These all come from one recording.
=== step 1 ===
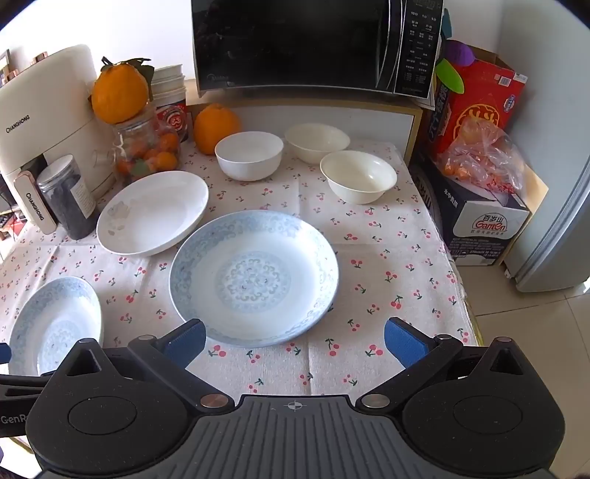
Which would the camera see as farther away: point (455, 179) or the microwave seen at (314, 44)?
Point (455, 179).
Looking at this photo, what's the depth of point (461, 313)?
27.5 centimeters.
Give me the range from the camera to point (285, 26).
34.8 centimeters.
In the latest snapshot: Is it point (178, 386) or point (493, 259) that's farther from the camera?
Point (493, 259).
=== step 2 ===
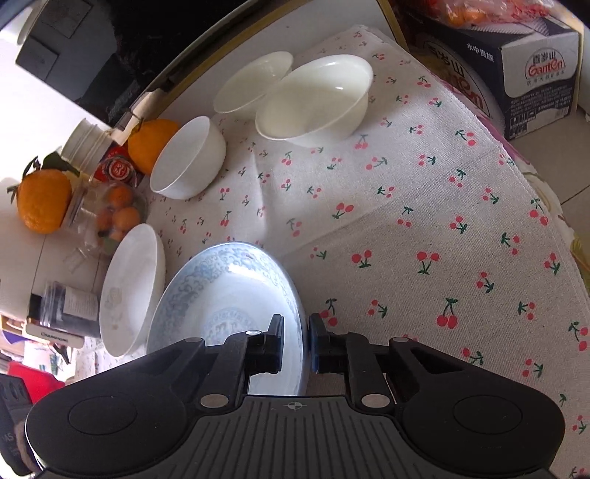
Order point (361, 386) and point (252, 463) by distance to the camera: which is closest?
Point (252, 463).
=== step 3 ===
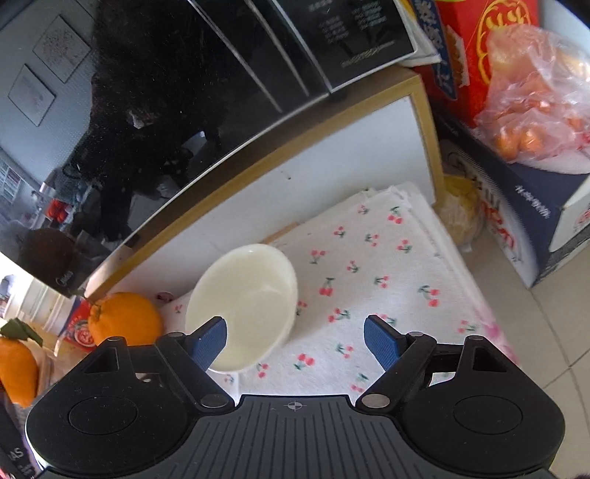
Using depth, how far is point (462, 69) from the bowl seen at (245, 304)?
41.0 centimeters.
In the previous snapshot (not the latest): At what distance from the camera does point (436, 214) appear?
15.9 centimeters.
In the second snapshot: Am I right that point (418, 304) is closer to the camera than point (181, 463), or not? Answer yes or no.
No.
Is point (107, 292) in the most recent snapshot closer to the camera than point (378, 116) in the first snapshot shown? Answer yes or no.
Yes.
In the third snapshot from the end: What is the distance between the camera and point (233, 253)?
31.9 centimeters.
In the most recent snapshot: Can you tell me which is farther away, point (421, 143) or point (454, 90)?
Point (454, 90).
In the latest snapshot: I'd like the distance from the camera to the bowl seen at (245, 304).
26.3 centimeters.
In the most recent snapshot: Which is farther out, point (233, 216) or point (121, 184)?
Point (233, 216).
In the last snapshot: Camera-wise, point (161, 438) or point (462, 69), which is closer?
Point (161, 438).
